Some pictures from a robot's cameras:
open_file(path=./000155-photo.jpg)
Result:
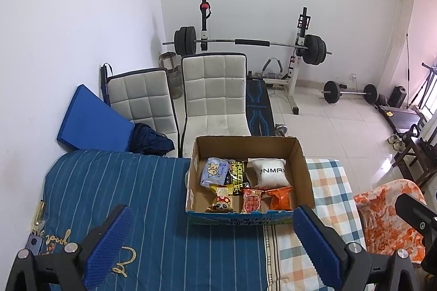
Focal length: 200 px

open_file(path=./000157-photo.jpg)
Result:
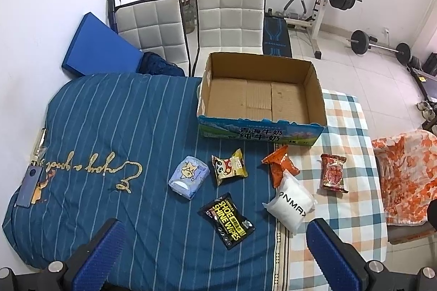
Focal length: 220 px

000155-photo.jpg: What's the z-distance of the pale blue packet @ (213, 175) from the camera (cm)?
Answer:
Approximately 59.2cm
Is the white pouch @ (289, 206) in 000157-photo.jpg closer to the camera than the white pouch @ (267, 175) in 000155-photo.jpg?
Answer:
Yep
